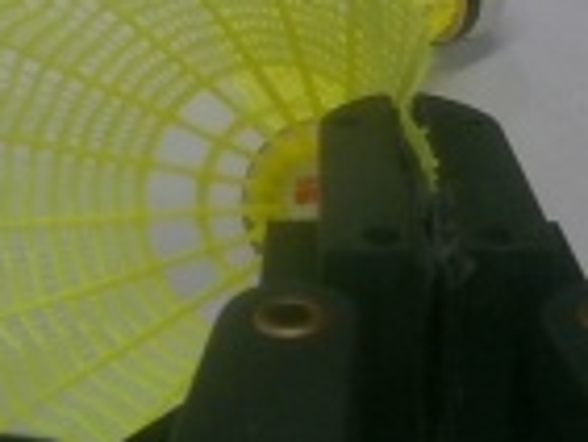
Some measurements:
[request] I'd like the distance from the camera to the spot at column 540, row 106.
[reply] 25.4 centimeters
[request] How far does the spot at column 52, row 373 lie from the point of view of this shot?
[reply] 15.7 centimeters
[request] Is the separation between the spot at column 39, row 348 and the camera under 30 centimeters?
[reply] yes
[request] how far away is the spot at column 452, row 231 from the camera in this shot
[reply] 8.4 centimeters
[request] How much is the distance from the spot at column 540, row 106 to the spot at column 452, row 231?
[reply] 18.3 centimeters
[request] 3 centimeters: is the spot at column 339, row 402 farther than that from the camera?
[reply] yes
